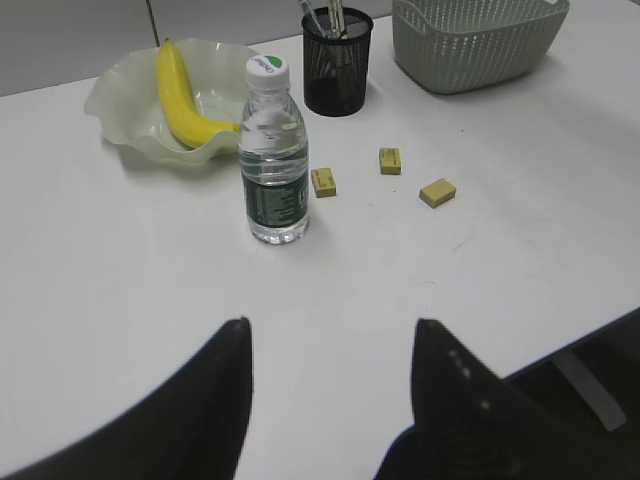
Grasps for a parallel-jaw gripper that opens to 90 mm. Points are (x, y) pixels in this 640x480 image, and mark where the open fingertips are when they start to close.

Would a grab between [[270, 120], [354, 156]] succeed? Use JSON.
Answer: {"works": false, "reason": "finger_hits_object"}

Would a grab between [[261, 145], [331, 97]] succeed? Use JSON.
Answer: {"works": false, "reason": "misses"}

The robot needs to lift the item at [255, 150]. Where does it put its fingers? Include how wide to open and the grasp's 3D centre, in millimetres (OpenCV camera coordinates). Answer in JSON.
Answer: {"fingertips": [[229, 108], [306, 105]], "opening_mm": 57, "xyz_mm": [-38, -85, 365]}

